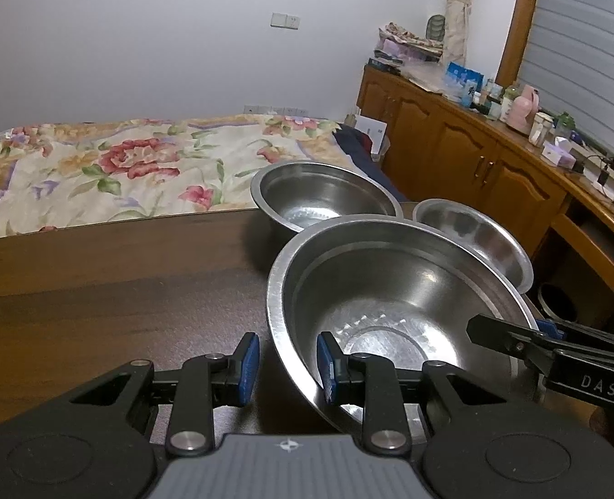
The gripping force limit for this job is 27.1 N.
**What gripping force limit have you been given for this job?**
My gripping force limit for this job is 27.1 N.

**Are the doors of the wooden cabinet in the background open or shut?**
Shut

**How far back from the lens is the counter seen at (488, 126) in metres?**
1.24 m

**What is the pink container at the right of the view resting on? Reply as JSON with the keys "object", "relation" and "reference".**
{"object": "pink container", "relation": "on", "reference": "wooden cabinet"}

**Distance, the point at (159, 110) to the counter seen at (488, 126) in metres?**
1.76 m

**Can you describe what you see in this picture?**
Your black gripper with blue-tipped fingers is over a dark wooden surface with three shiny metal bowls, and behind it are a floral-covered surface and a wooden cabinet topped with assorted items.

